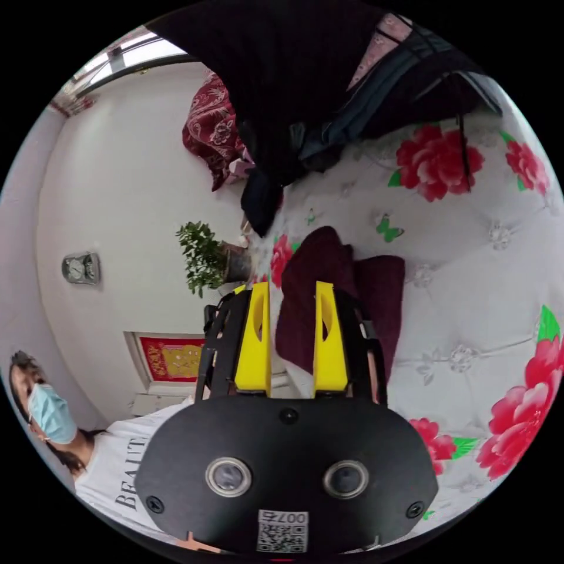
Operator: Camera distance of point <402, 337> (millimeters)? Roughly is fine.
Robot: 197
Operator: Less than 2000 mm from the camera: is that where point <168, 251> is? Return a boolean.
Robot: True
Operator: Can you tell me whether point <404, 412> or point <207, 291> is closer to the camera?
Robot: point <404, 412>
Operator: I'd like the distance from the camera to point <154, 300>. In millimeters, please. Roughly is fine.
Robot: 1156
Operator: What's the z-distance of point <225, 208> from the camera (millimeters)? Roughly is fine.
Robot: 1146
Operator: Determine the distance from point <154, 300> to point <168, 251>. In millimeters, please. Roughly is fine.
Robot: 446
